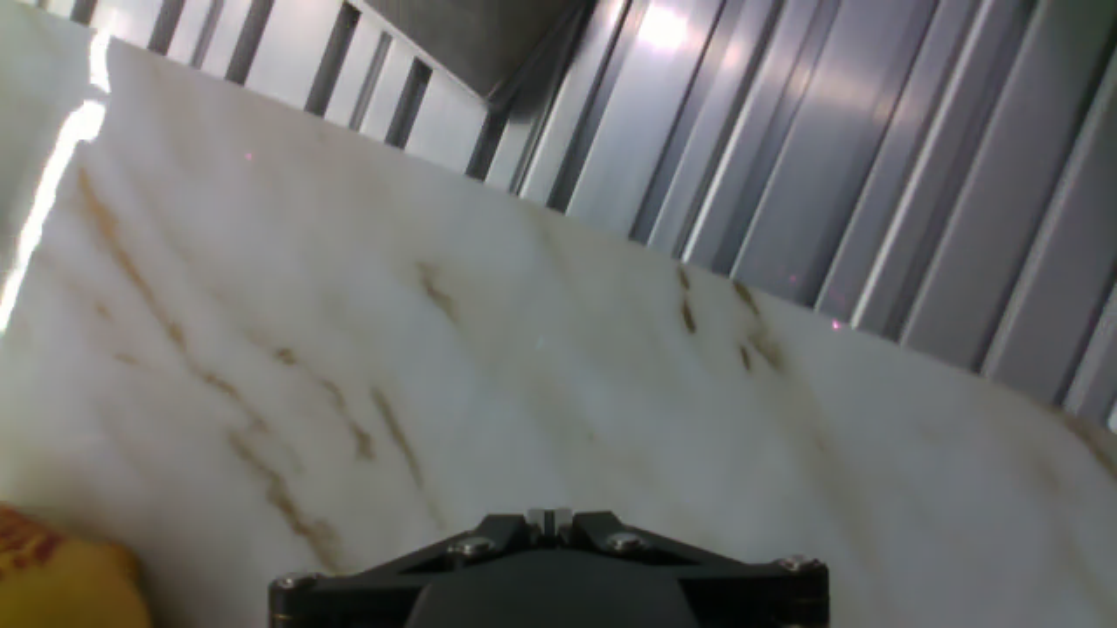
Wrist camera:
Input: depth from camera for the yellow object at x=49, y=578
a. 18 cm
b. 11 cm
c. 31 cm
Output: c.
